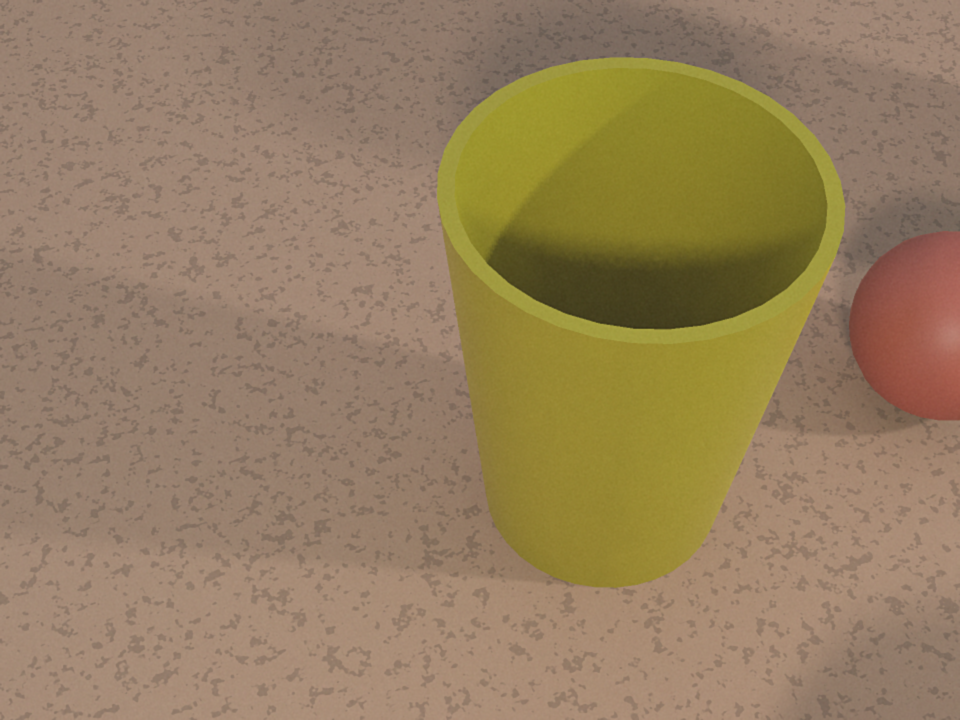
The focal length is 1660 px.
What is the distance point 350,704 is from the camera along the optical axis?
0.316 metres

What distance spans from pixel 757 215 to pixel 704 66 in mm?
140

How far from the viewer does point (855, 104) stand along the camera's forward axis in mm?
431

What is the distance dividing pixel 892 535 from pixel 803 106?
0.133m

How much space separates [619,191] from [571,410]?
59 millimetres

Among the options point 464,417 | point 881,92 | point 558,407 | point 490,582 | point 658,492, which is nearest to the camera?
point 558,407

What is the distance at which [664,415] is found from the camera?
279mm

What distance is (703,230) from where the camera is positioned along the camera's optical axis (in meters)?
0.322

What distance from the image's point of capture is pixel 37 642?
0.324 m

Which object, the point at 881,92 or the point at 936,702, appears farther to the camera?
the point at 881,92

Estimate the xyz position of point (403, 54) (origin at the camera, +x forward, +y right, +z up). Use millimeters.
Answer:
(440, -20, 81)

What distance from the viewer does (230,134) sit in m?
0.418

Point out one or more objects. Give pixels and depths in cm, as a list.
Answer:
- cup (633, 246): 33.1 cm

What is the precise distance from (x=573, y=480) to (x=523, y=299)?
0.048 metres

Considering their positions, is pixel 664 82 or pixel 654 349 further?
pixel 664 82

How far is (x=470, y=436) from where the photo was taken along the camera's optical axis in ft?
1.176

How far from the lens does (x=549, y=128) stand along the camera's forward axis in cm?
30.8

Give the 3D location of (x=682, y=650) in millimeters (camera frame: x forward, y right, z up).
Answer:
(326, 40, -57)
